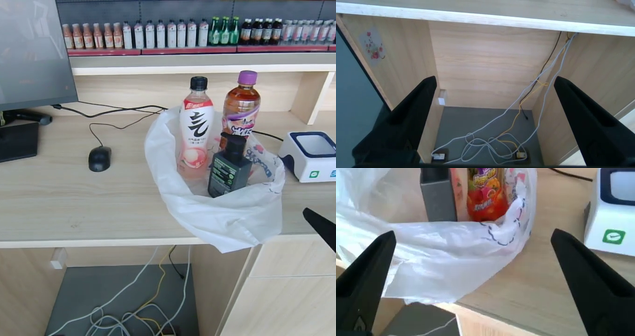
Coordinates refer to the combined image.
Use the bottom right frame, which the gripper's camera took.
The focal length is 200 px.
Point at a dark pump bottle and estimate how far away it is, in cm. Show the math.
Location: (436, 179)
Edges: (420, 182), (450, 177)
Size in pixels = √((450 − 420)² + (182 − 177)²) = 30 px
Real size ≈ 3.2 cm
Distance = focal length × real size / size in pixels = 200 × 3.2 / 30 = 21.3 cm
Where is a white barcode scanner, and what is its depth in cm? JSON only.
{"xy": [624, 204], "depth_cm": 21.9}
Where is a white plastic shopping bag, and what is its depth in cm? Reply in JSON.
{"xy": [442, 251], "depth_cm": 20.3}
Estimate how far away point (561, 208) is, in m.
0.330
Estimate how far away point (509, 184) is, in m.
0.292
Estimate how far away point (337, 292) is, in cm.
7.6
